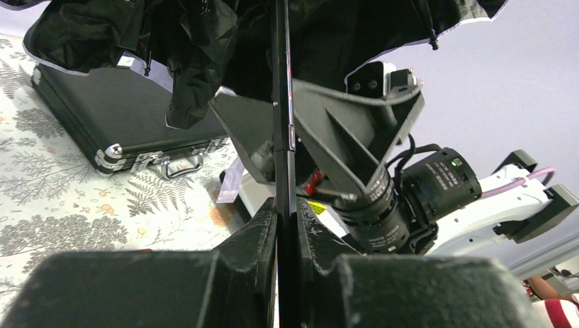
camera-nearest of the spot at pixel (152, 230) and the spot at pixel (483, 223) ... spot at pixel (483, 223)
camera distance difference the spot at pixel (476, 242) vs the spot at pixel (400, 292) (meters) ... 0.41
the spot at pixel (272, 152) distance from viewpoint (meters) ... 0.23
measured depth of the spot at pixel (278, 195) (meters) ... 0.12
